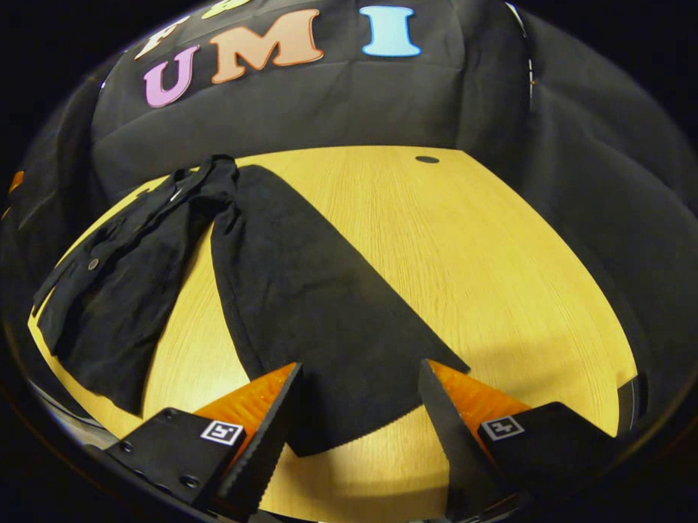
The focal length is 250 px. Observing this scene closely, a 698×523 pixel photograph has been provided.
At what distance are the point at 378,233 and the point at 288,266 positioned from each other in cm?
10.8

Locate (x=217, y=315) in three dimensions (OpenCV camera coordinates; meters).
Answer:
(-0.118, 0.052, 0.195)

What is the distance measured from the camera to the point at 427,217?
0.990 ft

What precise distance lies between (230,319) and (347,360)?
0.349 ft

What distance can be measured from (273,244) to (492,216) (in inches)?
11.40

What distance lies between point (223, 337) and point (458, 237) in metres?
0.265

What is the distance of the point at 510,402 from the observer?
0.077 m

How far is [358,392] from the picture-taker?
0.138m

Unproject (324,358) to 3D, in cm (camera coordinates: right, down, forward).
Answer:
(-1.7, 7.5, 16.0)

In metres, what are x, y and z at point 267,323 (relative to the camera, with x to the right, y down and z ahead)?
(-0.065, 0.055, 0.186)

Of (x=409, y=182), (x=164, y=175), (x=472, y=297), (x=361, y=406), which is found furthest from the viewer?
(x=164, y=175)

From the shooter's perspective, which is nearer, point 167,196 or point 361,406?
point 361,406

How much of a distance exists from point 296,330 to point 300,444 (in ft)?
0.319

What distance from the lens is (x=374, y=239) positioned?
26.8cm

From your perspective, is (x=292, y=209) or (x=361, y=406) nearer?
(x=361, y=406)

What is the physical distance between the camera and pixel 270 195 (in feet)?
1.169

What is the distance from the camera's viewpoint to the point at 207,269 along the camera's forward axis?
9.72 inches

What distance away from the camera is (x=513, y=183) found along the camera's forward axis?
2.411 ft

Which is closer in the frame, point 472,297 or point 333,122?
point 472,297

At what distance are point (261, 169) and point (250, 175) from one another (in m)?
0.034

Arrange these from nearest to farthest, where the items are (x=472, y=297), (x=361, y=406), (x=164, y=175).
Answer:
(x=361, y=406)
(x=472, y=297)
(x=164, y=175)

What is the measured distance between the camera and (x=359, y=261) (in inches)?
9.34

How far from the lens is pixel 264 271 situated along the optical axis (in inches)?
9.10
